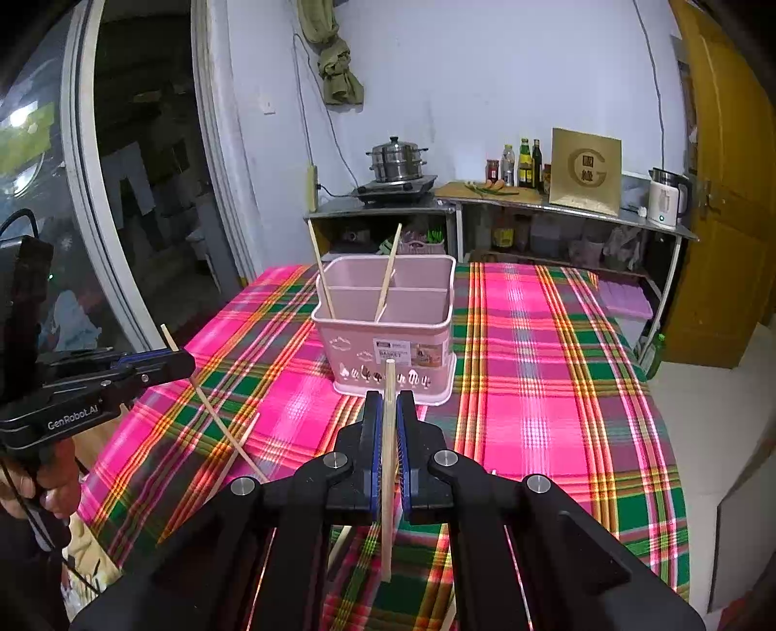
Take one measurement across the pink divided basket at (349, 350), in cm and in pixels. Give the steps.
Actual size ≈ 14.1 cm
Opposite edges: (317, 329), (451, 329)
Apparent size = 451 - 317 = 134 px
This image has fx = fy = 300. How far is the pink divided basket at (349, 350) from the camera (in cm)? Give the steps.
Distance from the camera = focal length * actual size / apparent size = 300 * 14.1 / 134 = 31.6 cm
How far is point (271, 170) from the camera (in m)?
1.117
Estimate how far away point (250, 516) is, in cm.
5.6
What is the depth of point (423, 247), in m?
1.279
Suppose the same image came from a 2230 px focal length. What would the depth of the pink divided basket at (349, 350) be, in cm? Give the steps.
Distance from the camera = focal length * actual size / apparent size = 2230 * 14.1 / 134 = 234.6 cm
